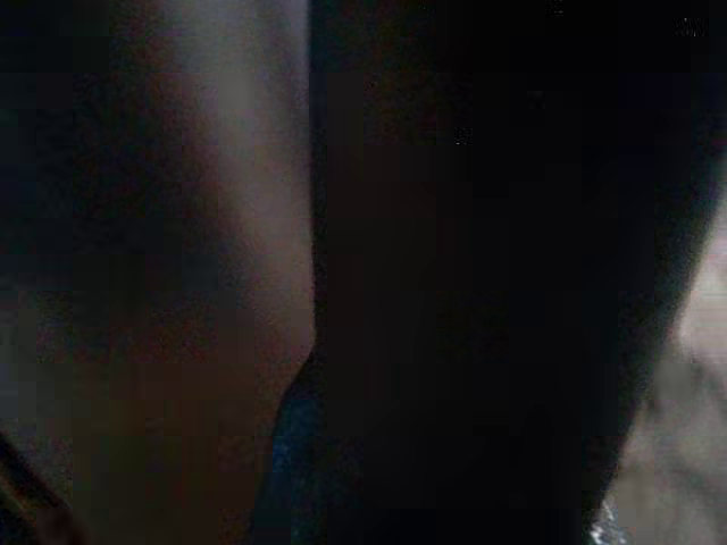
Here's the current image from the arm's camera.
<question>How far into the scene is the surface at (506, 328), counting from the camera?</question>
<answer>2.3 inches.</answer>
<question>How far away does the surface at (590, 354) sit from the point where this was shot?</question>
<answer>2.4 inches.</answer>
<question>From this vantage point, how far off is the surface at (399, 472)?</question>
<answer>2.6 inches.</answer>
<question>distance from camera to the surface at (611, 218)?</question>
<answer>2.2 inches.</answer>
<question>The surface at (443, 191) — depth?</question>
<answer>2.1 inches.</answer>
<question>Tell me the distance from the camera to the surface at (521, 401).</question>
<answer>2.5 inches.</answer>
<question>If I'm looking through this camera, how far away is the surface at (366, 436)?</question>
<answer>2.5 inches.</answer>
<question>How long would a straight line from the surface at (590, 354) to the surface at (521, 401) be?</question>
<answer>0.4 inches.</answer>
